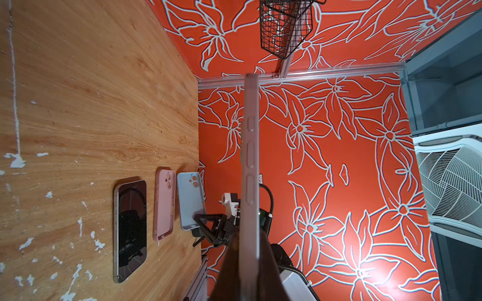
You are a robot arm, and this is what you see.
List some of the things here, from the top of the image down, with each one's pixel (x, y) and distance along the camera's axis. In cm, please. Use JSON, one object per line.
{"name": "pink phone case", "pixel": [165, 185], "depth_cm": 42.7}
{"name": "light blue phone case", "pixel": [190, 198], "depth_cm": 50.0}

